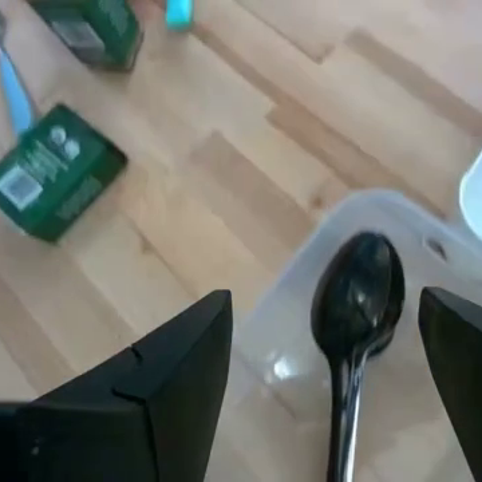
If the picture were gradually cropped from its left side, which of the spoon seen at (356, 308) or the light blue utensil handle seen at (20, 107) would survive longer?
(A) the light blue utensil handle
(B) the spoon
B
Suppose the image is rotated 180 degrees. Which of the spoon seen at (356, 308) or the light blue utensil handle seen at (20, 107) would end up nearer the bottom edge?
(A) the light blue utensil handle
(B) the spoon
A
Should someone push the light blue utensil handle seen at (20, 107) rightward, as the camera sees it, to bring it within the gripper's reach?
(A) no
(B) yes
B
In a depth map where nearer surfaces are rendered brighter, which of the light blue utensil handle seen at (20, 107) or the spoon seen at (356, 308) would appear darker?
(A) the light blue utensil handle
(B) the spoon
A
